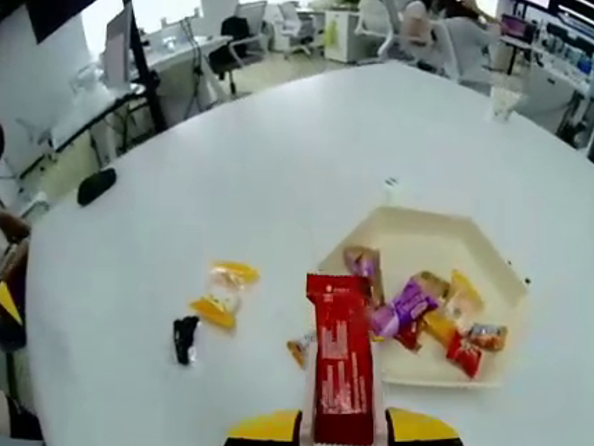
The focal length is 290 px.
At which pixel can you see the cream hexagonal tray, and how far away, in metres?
[497,270], 0.260 metres

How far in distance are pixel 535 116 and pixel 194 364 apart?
2.62 metres

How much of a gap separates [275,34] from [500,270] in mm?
4820

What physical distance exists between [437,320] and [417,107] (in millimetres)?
533

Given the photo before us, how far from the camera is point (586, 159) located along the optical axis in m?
0.48

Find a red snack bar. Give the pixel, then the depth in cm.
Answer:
[342, 357], 11.6 cm

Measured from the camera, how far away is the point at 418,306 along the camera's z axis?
9.06 inches

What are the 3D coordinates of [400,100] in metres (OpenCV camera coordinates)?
(0.231, -0.301, 0.630)

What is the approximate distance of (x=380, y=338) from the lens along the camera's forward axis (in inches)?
8.94

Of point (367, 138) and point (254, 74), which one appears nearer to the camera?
point (367, 138)

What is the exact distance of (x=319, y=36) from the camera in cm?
369.2

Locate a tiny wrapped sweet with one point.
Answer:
(301,349)

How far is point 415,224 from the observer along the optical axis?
320mm

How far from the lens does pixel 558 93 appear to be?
1.41m

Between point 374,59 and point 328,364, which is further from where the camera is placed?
point 374,59

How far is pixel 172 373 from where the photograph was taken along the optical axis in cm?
24.4

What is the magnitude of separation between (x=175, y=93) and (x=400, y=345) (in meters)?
2.57

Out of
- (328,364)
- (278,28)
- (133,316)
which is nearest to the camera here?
(328,364)

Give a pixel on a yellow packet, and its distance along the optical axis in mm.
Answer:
[219, 298], 278 mm

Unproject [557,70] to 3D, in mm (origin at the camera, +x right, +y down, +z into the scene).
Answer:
(2096, -1500, 1537)

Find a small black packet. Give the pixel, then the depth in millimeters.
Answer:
[182, 335], 263 millimeters

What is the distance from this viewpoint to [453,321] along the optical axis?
22.6 cm
